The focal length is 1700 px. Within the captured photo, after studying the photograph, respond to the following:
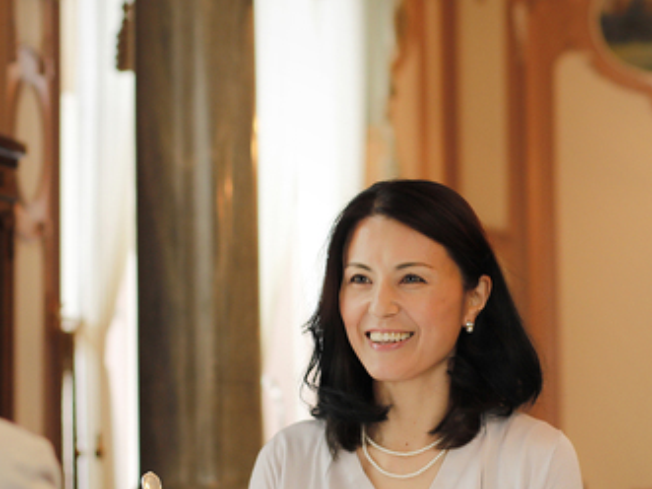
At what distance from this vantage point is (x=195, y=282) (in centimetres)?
437

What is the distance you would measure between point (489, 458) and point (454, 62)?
5861 mm

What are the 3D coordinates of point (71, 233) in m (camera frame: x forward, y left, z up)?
(5.53, 0.82, 0.03)

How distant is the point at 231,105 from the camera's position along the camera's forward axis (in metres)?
4.43

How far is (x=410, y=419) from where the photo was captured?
8.29ft

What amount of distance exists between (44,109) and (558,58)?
11.3 feet

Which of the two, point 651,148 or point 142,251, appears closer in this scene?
point 142,251

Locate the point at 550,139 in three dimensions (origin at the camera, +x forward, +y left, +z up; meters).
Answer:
(8.03, -1.06, 0.50)

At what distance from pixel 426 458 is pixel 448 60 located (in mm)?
5812

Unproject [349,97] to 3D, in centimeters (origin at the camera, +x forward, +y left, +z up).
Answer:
(668, -9, 57)

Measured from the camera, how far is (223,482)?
432 cm

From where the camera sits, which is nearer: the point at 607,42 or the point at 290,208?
the point at 290,208

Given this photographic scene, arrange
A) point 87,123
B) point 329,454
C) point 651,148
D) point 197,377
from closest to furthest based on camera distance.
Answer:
point 329,454 < point 197,377 < point 87,123 < point 651,148

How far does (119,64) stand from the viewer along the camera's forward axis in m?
5.45

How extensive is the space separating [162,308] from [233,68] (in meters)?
0.65

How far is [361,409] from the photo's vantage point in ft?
8.21

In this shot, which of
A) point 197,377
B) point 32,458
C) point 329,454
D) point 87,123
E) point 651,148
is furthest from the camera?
point 651,148

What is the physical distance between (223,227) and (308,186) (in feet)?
6.67

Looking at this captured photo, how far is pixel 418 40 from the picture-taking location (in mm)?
7783

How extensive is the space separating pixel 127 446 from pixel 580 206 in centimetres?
318

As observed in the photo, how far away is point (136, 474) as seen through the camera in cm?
527

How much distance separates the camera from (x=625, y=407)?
25.7 ft

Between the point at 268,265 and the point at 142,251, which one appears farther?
the point at 268,265
